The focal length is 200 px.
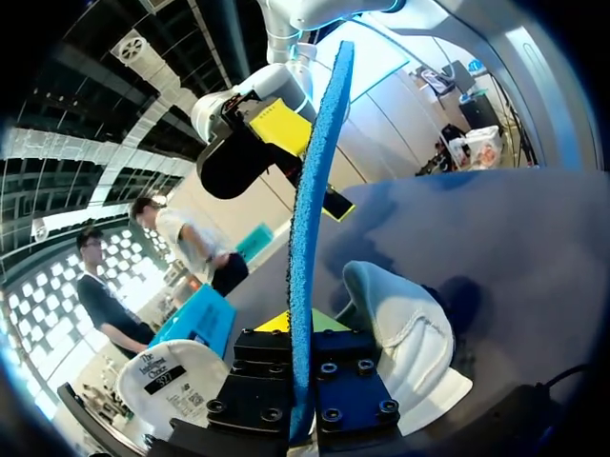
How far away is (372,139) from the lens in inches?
78.82

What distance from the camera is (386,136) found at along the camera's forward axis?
6.568ft

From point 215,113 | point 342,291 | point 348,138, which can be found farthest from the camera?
point 348,138

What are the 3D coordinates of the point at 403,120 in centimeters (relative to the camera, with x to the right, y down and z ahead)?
(121.4, -137.1, 194.9)

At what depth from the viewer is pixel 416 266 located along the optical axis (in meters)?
0.225

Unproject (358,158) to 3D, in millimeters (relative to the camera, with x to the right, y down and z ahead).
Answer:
(605, -819, 2044)

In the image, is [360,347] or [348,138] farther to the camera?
[348,138]

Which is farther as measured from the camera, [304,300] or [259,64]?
[259,64]

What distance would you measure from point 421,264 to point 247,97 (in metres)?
0.262

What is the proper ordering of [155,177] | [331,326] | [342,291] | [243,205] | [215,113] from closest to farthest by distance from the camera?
[331,326]
[215,113]
[342,291]
[243,205]
[155,177]

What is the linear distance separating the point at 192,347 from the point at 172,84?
4.571 metres

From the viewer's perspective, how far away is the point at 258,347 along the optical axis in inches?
2.84

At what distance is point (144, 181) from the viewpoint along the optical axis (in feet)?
15.183

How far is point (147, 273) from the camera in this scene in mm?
4910

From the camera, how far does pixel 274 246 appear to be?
1618 millimetres

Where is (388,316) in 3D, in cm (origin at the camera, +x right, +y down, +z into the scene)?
(3.7, 3.7, 7.8)

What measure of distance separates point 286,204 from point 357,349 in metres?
2.143

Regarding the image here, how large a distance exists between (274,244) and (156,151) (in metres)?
4.905

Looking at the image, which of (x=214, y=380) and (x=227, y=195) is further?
(x=227, y=195)

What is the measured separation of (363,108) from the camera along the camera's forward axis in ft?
6.210

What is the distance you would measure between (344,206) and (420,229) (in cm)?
17.0

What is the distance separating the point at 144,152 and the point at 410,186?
5653 mm

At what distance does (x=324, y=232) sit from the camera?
0.618 m
